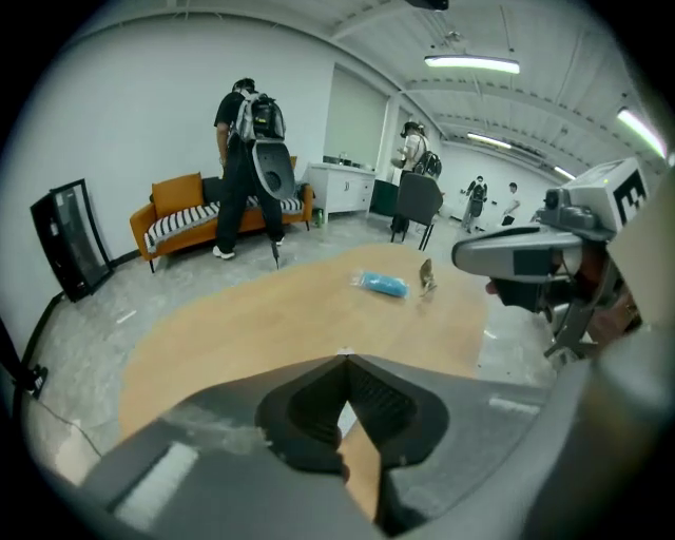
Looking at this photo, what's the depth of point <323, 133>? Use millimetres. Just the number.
1815
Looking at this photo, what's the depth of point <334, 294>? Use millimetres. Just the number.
373
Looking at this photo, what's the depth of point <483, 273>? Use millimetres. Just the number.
108
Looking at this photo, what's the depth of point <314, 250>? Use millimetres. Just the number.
1474
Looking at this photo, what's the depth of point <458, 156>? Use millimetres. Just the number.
3701
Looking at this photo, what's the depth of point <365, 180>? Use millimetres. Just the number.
2220
